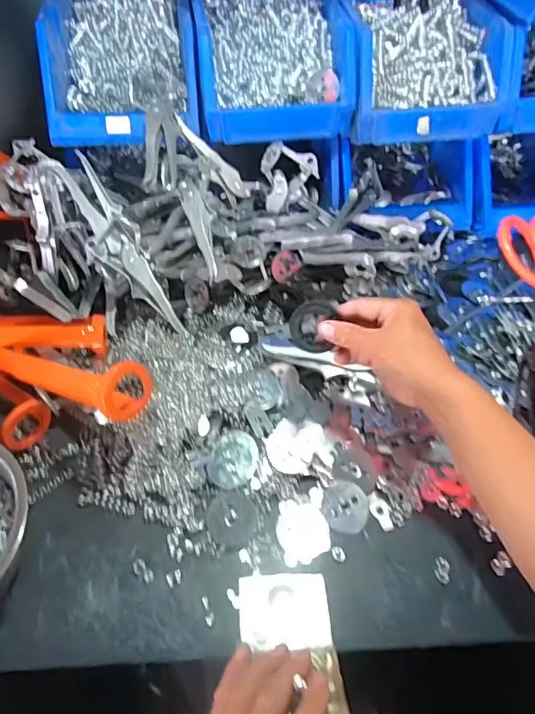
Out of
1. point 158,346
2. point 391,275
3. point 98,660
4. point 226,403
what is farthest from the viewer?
point 391,275

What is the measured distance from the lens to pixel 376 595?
0.430 m

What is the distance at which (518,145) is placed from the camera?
2.933 ft

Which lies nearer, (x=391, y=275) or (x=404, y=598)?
(x=404, y=598)

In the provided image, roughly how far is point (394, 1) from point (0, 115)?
2.263ft

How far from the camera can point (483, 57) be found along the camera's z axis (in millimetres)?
642

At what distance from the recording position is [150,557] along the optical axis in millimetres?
442

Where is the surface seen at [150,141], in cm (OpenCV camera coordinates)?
(-15.0, -27.7, 61.6)

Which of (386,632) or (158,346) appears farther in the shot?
(158,346)

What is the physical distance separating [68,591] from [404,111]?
668mm

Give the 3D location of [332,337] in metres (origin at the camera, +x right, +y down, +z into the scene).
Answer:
(0.057, -0.018, 0.430)

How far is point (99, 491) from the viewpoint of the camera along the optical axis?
0.477 m

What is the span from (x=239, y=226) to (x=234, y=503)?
352 mm

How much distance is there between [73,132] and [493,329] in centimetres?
59.7

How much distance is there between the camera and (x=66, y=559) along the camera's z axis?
0.441 meters

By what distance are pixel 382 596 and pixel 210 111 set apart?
22.80 inches

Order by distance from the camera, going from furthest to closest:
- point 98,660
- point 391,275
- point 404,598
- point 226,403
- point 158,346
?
point 391,275 > point 158,346 > point 226,403 > point 404,598 > point 98,660

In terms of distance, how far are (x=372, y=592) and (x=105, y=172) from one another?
2.126ft

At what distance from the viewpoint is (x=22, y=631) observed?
1.321 feet

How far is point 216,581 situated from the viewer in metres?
0.430

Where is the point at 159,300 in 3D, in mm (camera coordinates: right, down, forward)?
(-129, -67, 575)

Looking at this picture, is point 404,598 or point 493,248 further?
point 493,248

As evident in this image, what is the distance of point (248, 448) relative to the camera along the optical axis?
0.491m
